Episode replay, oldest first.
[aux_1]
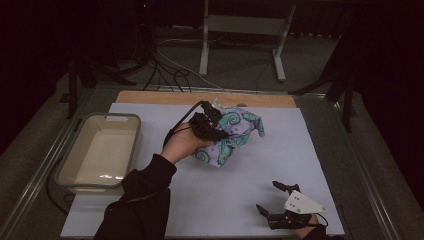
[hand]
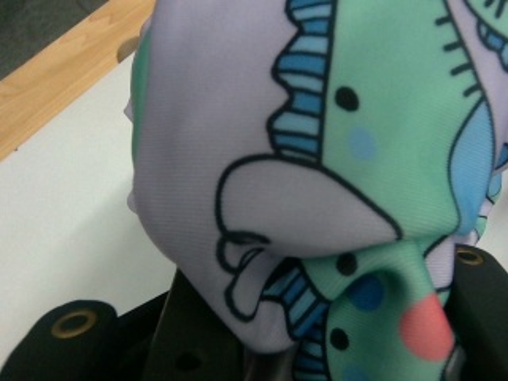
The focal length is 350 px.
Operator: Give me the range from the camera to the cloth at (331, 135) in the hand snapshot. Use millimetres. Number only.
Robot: 52
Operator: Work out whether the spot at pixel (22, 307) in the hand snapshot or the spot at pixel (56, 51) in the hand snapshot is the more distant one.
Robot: spot at pixel (56, 51) in the hand snapshot
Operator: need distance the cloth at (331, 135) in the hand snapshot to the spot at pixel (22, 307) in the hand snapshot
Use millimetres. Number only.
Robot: 284
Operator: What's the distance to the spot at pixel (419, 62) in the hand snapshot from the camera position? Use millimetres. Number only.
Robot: 51
